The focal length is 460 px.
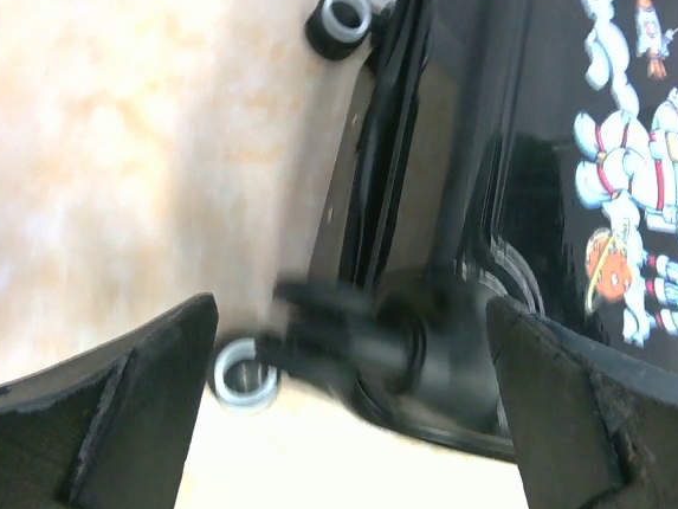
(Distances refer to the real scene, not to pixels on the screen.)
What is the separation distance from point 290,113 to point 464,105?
0.777 ft

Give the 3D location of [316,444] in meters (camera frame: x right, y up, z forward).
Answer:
(-0.019, -0.162, 0.397)

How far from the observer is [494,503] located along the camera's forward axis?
452 millimetres

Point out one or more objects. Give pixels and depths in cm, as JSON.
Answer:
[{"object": "black wheel", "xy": [438, 366], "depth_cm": 20.1}]

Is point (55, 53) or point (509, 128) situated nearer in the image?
point (509, 128)

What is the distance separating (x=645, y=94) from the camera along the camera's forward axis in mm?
277

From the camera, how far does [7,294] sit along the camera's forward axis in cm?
33.3

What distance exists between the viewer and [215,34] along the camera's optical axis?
0.418 metres

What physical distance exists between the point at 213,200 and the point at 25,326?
0.165 metres

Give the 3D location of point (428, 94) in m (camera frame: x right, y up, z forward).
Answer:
(0.048, 0.085, 0.241)

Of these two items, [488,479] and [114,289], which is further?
[488,479]

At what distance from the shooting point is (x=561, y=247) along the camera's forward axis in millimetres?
235

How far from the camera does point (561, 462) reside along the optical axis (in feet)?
0.314

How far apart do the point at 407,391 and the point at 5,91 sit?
14.49 inches

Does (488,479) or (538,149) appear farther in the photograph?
(488,479)

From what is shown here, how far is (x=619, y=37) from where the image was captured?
276 mm

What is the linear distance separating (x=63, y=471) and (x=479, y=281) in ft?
0.574

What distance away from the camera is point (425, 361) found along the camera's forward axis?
20.1cm
